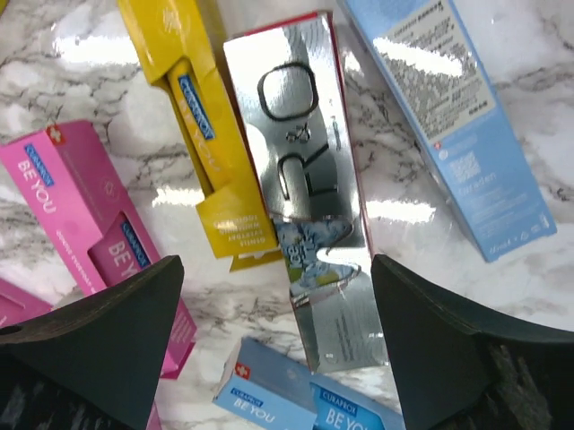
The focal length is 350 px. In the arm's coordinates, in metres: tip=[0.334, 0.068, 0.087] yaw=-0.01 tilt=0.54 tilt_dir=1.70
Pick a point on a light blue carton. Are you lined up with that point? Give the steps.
Light blue carton: pixel (417, 39)
Where the gripper would land: (282, 234)
Error right in the picture ≈ 0.059 m
Error up in the picture ≈ 0.090 m
Picture right, in the arm's axes = (cos(yaw), sin(yaw)) = (cos(-0.01), sin(-0.01)) = (1.000, -0.010)
Picture up, in the arm's axes = (-sin(yaw), cos(yaw)) = (0.010, 1.000)
Move = error right * picture right + error up * picture up = 0.059 * (1.000, -0.010) + 0.090 * (0.010, 1.000) = (0.060, 0.089) m
Target = tip + move = (0.334, 0.068) + (0.060, 0.089) = (0.394, 0.157) m
Length of the move = sqrt(0.060^2 + 0.089^2) = 0.107 m
Lined up (within 0.02 m)? 0.107 >= 0.02, so no
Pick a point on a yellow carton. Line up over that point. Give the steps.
Yellow carton: pixel (174, 33)
Where the gripper would land: (282, 234)
Error right in the picture ≈ -0.046 m
Error up in the picture ≈ 0.094 m
Picture right, in the arm's axes = (cos(yaw), sin(yaw)) = (cos(-0.01), sin(-0.01)) = (1.000, -0.010)
Picture up, in the arm's axes = (-sin(yaw), cos(yaw)) = (0.010, 1.000)
Move = error right * picture right + error up * picture up = -0.046 * (1.000, -0.010) + 0.094 * (0.010, 1.000) = (-0.045, 0.094) m
Target = tip + move = (0.334, 0.068) + (-0.045, 0.094) = (0.289, 0.162) m
Length of the move = sqrt((-0.045)^2 + 0.094^2) = 0.104 m
Lined up before the move (within 0.02 m)? 0.104 >= 0.02, so no
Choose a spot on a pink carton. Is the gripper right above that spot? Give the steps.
Pink carton: pixel (60, 167)
Where the gripper would land: (282, 234)
Error right in the picture ≈ -0.114 m
Error up in the picture ≈ 0.034 m
Picture right, in the arm's axes = (cos(yaw), sin(yaw)) = (cos(-0.01), sin(-0.01)) = (1.000, -0.010)
Picture up, in the arm's axes = (-sin(yaw), cos(yaw)) = (0.010, 1.000)
Move = error right * picture right + error up * picture up = -0.114 * (1.000, -0.010) + 0.034 * (0.010, 1.000) = (-0.114, 0.035) m
Target = tip + move = (0.334, 0.068) + (-0.114, 0.035) = (0.220, 0.103) m
Length of the move = sqrt((-0.114)^2 + 0.035^2) = 0.119 m
Lined up (within 0.02 m)? 0.119 >= 0.02, so no
